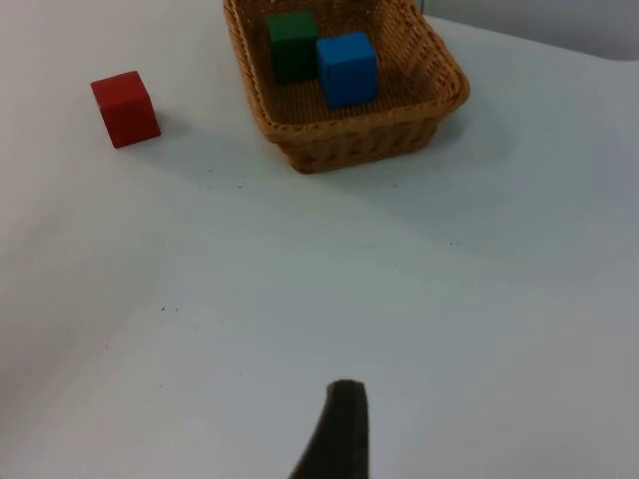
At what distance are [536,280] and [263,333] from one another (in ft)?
0.72

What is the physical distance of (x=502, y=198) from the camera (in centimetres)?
54.7

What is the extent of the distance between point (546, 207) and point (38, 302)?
0.43 meters

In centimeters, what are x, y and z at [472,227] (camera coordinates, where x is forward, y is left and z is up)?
(52.6, -13.3, 2.6)

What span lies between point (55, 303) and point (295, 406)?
217mm

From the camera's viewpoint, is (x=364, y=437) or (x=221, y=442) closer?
(x=364, y=437)

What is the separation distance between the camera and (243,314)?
47.7cm

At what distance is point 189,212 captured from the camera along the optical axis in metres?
0.56

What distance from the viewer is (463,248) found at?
510mm

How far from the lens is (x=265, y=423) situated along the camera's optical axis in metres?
0.42

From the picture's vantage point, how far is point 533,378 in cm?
42.9

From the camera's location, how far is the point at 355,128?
1.706 feet

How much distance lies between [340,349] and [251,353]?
0.07 meters

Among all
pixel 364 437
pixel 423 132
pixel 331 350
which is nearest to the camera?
pixel 364 437

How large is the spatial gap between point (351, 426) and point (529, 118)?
0.59 m

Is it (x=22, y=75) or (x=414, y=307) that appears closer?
(x=414, y=307)

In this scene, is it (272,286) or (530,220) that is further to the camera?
(530,220)

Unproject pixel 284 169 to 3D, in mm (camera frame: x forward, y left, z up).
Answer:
(587, 33, 85)

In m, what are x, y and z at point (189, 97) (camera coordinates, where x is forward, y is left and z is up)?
(0.671, 0.142, 0.175)

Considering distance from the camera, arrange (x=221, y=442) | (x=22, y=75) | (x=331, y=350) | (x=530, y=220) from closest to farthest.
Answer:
(x=221, y=442), (x=331, y=350), (x=530, y=220), (x=22, y=75)

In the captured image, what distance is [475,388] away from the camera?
42.6 cm

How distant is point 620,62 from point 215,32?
47.2 centimetres

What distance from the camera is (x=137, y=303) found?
489 mm
